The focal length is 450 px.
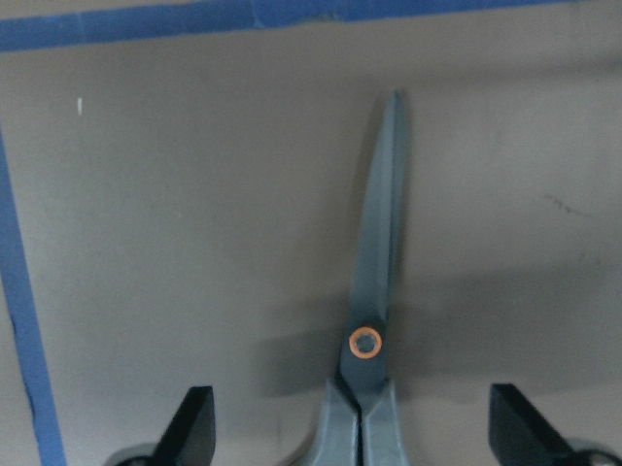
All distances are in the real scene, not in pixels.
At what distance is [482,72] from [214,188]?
0.10m

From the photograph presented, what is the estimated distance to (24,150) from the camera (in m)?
0.15

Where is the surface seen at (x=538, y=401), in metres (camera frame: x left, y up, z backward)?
(-0.081, -0.061, -0.162)

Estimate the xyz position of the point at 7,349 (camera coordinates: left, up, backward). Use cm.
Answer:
(11.1, -4.2, -16.2)

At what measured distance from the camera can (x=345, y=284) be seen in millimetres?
156

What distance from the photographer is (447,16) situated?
0.14 meters

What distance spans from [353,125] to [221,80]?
0.148 feet

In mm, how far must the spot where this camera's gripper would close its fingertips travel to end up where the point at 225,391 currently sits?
44

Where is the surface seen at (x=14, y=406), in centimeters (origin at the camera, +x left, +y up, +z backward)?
(11.2, -6.5, -16.6)

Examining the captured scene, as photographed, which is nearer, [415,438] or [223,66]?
[223,66]

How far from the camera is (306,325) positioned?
15.8cm

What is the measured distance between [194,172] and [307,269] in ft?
0.17

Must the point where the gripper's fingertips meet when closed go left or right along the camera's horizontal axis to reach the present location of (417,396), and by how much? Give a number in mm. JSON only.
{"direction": "right", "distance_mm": 25}

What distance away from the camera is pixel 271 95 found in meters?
0.14

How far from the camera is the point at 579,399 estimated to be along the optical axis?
161 millimetres

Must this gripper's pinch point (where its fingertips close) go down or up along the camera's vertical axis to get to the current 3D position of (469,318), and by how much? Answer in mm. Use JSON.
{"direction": "up", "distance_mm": 28}

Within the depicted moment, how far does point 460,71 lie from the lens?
143 mm

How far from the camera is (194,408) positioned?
129 millimetres

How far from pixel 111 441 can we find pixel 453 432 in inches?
4.99

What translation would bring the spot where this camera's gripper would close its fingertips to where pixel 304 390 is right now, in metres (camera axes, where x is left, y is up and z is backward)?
(0.016, 0.001, -0.002)

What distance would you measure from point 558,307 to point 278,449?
4.43 inches

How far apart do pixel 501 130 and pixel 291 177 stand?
0.231 ft

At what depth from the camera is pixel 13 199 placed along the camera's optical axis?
0.15m
